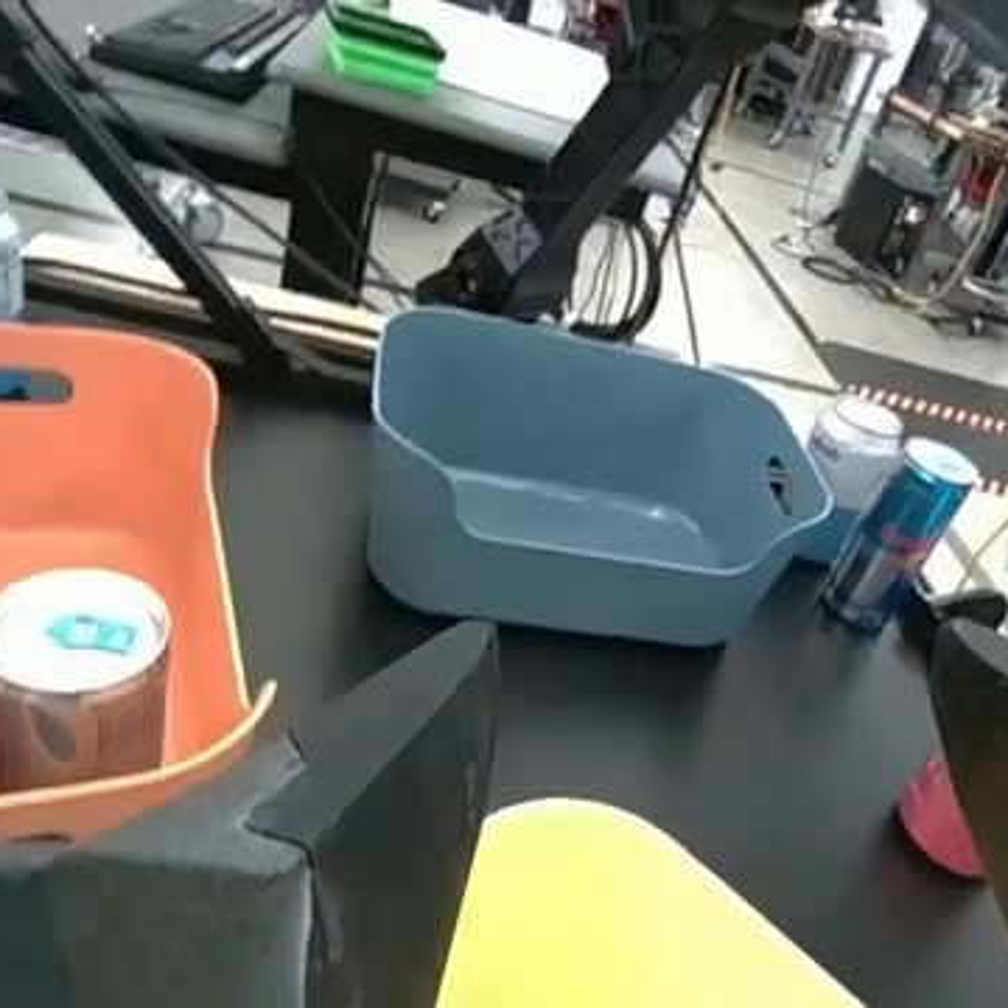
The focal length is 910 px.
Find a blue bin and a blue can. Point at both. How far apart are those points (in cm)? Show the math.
Blue bin: at (597, 488), depth ≈ 69.8 cm
Blue can: at (922, 494), depth ≈ 61.6 cm
Difference in the image plane ≈ 22.2 cm
Depth difference = 69.8 - 61.6 = 8.2 cm
Distance = sqrt(difference in the image plane^2 + depth difference^2) = sqrt(22.2^2 + 8.2^2) = 23.7 cm
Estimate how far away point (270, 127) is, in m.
0.952
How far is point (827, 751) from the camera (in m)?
0.553
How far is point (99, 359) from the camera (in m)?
0.432
